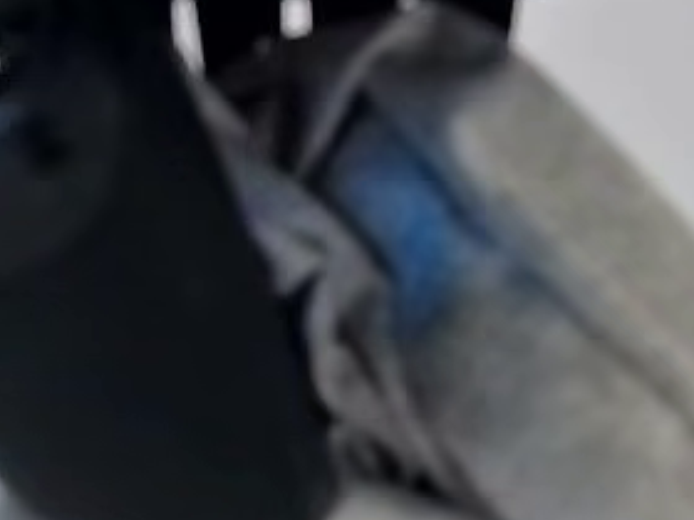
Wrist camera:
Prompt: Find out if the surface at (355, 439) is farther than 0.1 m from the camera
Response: Nope

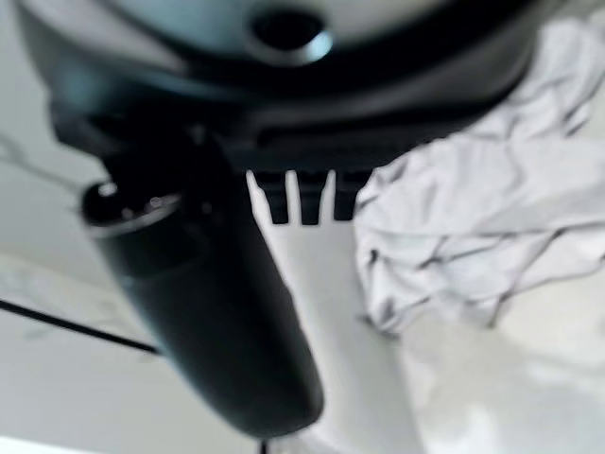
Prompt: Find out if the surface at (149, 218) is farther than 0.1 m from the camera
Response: Nope

